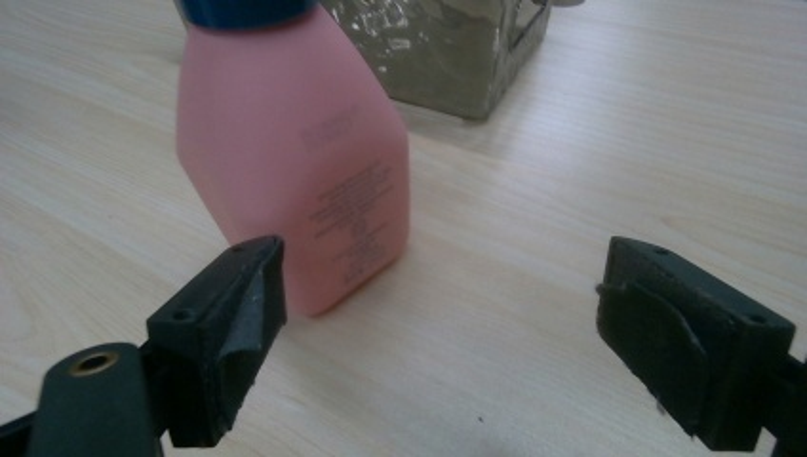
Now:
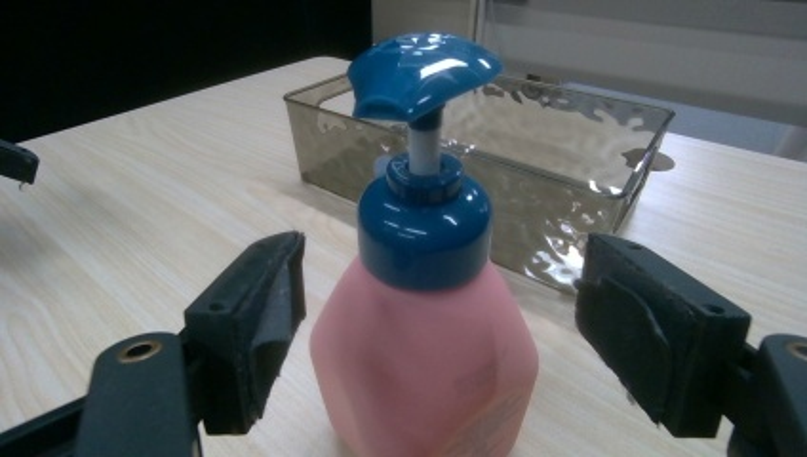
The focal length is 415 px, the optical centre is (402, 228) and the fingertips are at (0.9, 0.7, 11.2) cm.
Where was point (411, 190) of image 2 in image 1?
out of view
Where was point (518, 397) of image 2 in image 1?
[387, 167]
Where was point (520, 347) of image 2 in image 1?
[376, 110]
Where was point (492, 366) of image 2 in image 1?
[343, 122]
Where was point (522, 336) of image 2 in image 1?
[378, 100]
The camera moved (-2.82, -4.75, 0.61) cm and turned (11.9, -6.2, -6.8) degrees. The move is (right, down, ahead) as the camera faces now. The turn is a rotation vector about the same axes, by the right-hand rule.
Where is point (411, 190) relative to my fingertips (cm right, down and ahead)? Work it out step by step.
In image 1: out of view, so can't triangulate
Depth by eye ≈ 10.2 cm
Right of the camera = (x − centre x) × depth ÷ focal length = (411 − 402) × 10.2 ÷ 415 = 0.2 cm
Down from the camera = (y − centre y) × depth ÷ focal length = (190 − 228) × 10.2 ÷ 415 = -0.9 cm
From the fingertips = (right, down, depth) − fingertips = (0.2, -0.9, 10.2) − (0.9, 0.7, 11.2) = (-0.7, -1.6, -1.0) cm
Would closing now pinch that exact spot? no
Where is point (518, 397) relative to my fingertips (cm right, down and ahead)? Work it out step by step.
In image 1: (387, 167)
Lens distortion: small
Corrected for the turn = (387, 167) rotated by (-11.9, 6.2, 6.8) degrees = (434, 255)
Shift in y = 255 − 397 = -142 px
Pixels from centre = 255 − 228 = 27 px
Depth = (focal length × move down − pixels from centre × move ahead) ÷ shift = (415 × (-4.75) − 27 × 0.61) ÷ (-142) = (-1971.25 − 16.47) ÷ (-142) = -1987.72 ÷ (-142) = 14.0 cm
Right of the camera = (x − centre x) × depth ÷ focal length = (518 − 402) × 14.0 ÷ 415 = 3.9 cm
Down from the camera = (y − centre y) × depth ÷ focal length = (397 − 228) × 14.0 ÷ 415 = 5.7 cm
From the fingertips = (right, down, depth) − fingertips = (3.9, 5.7, 14.0) − (0.9, 0.7, 11.2) = (3.0, 5.0, 2.8) cm
Would closing now pinch that exact spot? no
